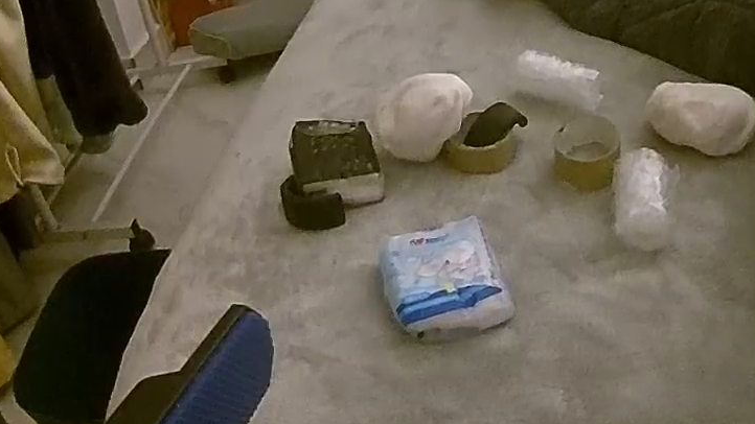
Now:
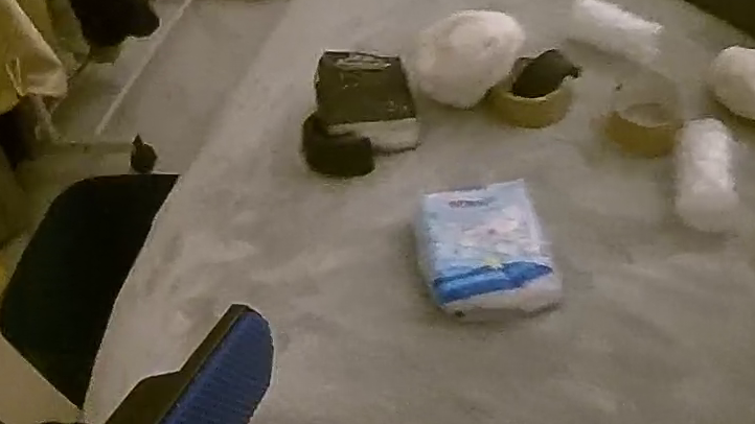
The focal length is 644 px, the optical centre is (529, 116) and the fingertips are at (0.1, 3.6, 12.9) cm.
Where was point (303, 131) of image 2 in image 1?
[281, 192]
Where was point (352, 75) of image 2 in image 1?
[322, 140]
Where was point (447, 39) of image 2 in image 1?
[401, 100]
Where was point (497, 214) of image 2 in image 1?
[452, 248]
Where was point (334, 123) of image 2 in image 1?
[307, 183]
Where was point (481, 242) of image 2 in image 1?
[438, 272]
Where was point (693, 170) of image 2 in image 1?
[629, 196]
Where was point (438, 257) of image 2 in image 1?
[401, 287]
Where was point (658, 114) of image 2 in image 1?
[597, 150]
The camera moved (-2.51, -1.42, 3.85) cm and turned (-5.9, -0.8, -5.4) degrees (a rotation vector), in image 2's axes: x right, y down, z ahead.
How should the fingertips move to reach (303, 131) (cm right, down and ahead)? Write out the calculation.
Same point in image 1: (281, 192)
Lens distortion: too large to triangulate
Estimated depth ≈ 35.2 cm
Right of the camera ≈ -12.9 cm
Down from the camera ≈ 0.8 cm
Offset = (right, down, depth) - fingertips = (-12.9, 0.8, 35.2) - (0.1, 3.6, 12.9) = (-13.0, -2.8, 22.3) cm
Is that point where the fingertips would close? no
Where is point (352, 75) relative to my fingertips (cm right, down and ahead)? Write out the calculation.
Same point in image 1: (322, 140)
Lens distortion: too large to triangulate
Estimated depth ≈ 36.8 cm
Right of the camera ≈ -10.4 cm
Down from the camera ≈ -2.4 cm
Offset = (right, down, depth) - fingertips = (-10.4, -2.4, 36.8) - (0.1, 3.6, 12.9) = (-10.5, -6.0, 23.9) cm
Is that point where the fingertips would close? no
